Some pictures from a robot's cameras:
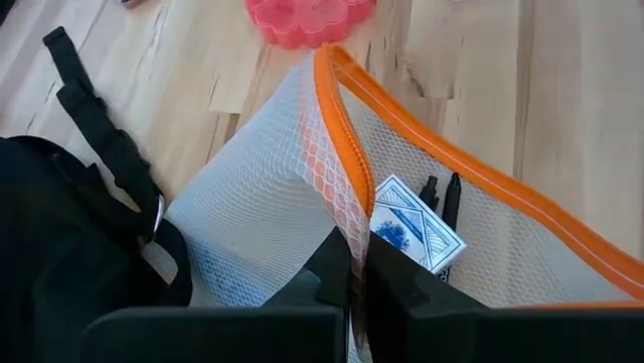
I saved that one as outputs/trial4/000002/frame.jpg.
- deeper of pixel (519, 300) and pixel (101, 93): Pixel (101, 93)
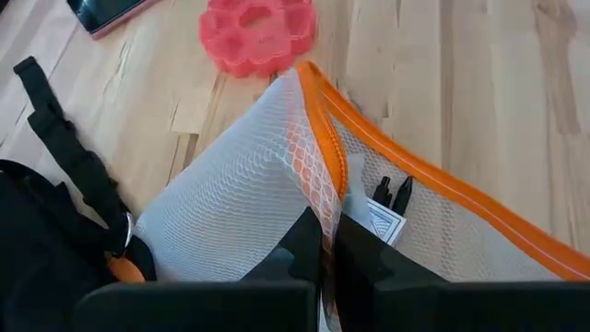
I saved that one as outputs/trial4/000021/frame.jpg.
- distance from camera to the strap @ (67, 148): 12 inches
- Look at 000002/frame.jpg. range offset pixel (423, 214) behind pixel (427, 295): 6 inches
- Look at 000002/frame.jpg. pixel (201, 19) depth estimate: 13 inches
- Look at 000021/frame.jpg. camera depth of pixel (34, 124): 12 inches
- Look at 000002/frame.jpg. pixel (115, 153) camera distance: 11 inches
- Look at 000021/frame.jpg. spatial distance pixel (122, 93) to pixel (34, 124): 4 inches
